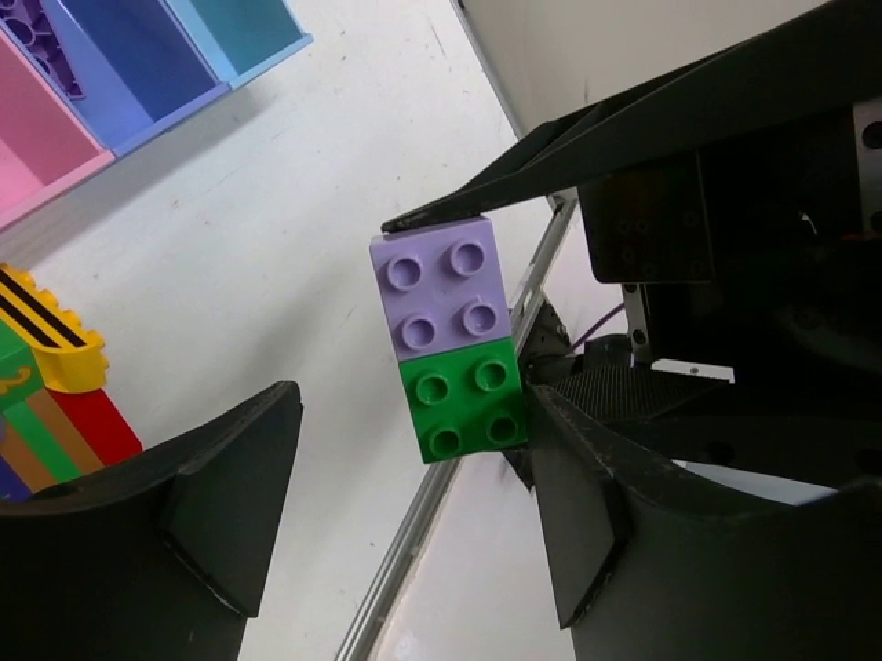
Tell me if the green brick at (x=463, y=391) is wider than 2 inches.
No.
Before I do anything, I need to know how wide the lilac brick at (x=438, y=276) is. Give it in inches. Digits only.
1.2
Do you think the yellow lego at (x=72, y=364) or the green brick at (x=463, y=391) is closer to the camera?
green brick
